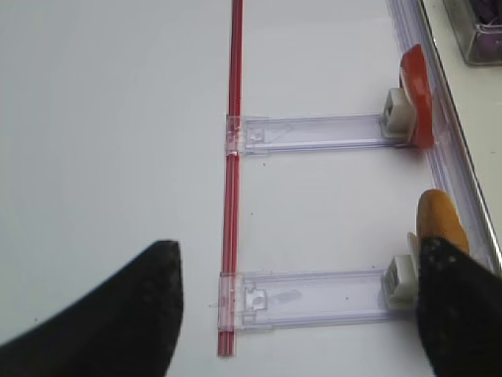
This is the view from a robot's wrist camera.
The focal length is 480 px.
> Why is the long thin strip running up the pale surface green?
It isn't green; the long thin strip is red.
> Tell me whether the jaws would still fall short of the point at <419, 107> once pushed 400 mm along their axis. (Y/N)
N
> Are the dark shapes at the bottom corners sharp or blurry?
Blurry
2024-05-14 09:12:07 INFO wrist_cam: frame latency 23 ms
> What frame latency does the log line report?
23 ms
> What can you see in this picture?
A pale surface with a red strip, clear plastic strips, two small white blocks, a red piece, an orange piece and dark blurry gripper tips.
